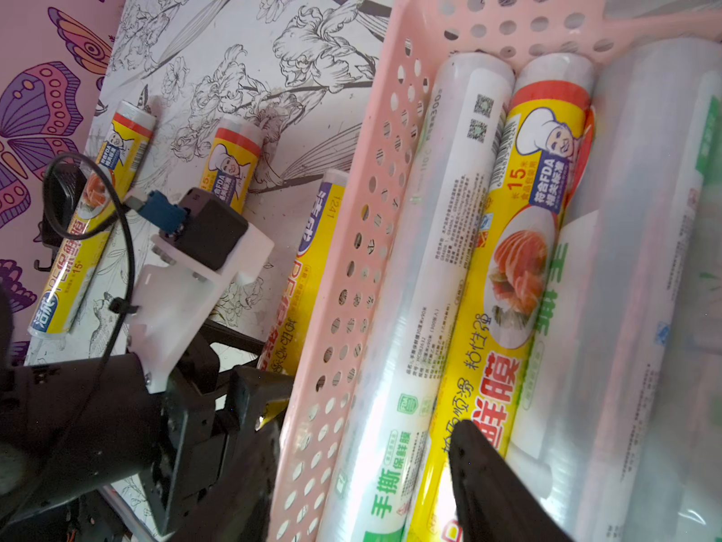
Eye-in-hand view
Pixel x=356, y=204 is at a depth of 14.9 centimeters.
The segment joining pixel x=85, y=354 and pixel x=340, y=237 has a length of 45.3 centimeters.
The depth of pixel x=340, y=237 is 14.7 centimeters.
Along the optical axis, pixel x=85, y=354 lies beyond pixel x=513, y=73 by 22.8 centimeters.
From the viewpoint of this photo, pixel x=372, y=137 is 15.0 centimeters away.
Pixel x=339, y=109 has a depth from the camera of 26.9 centimeters.
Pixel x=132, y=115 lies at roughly 37.3 centimeters from the camera.
